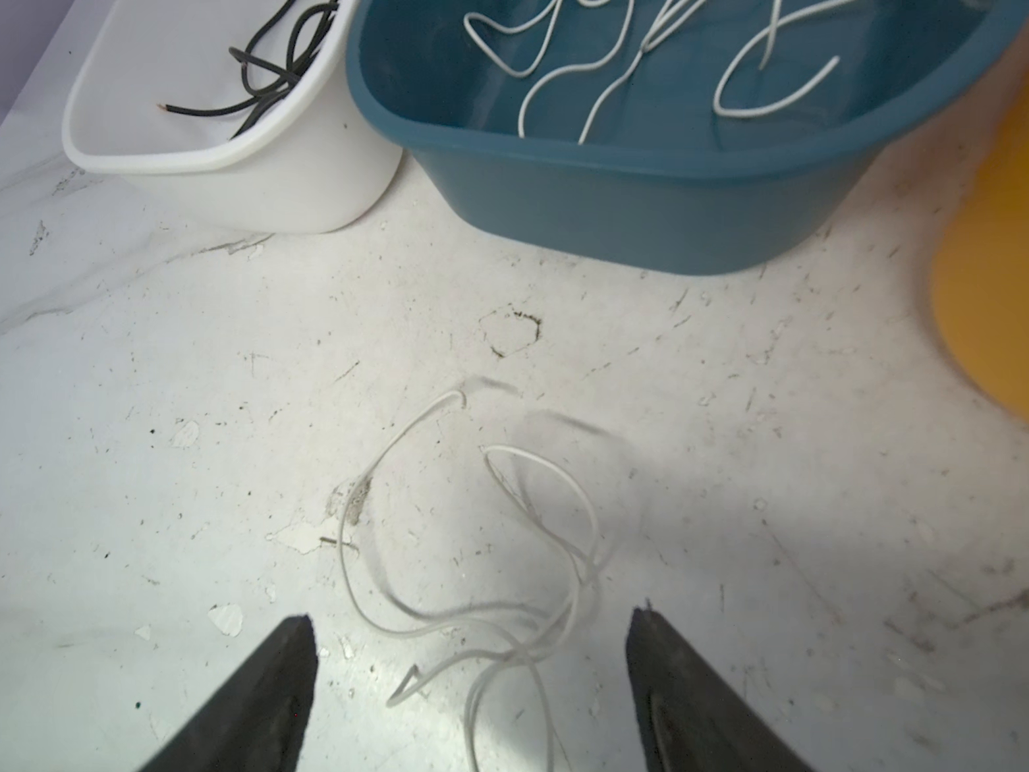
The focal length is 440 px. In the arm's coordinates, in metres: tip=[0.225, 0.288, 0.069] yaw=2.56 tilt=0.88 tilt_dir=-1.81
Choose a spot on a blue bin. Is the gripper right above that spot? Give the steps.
Blue bin: pixel (603, 195)
Going straight down, the gripper lands at: (524, 608)
Offset right in the picture ≈ 0.040 m
Offset up in the picture ≈ 0.093 m
Picture right, in the arm's axes = (cos(yaw), sin(yaw)) = (cos(2.56), sin(2.56)) = (-0.836, 0.549)
Picture up, in the arm's axes = (-sin(yaw), cos(yaw)) = (-0.549, -0.836)
Move = offset right × picture right + offset up × picture up = 0.040 × (-0.836, 0.549) + 0.093 × (-0.549, -0.836) = (-0.084, -0.056) m
Goal = tip + move = (0.225, 0.288) + (-0.084, -0.056) = (0.141, 0.232) m
Length of the move = √((-0.084)² + (-0.056)²) = 0.101 m
Lined up (within 0.02 m)? 0.101 ≥ 0.02, so no
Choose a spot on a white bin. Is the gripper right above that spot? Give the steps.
White bin: pixel (304, 171)
Going straight down, the gripper lands at: (524, 608)
Offset right in the picture ≈ -0.067 m
Offset up in the picture ≈ 0.145 m
Picture right, in the arm's axes = (cos(yaw), sin(yaw)) = (cos(2.56), sin(2.56)) = (-0.836, 0.549)
Picture up, in the arm's axes = (-sin(yaw), cos(yaw)) = (-0.549, -0.836)
Move = offset right × picture right + offset up × picture up = -0.067 × (-0.836, 0.549) + 0.145 × (-0.549, -0.836) = (-0.024, -0.158) m
Goal = tip + move = (0.225, 0.288) + (-0.024, -0.158) = (0.201, 0.130) m
Length of the move = √((-0.024)² + (-0.158)²) = 0.160 m
Lined up (within 0.02 m)? 0.160 ≥ 0.02, so no
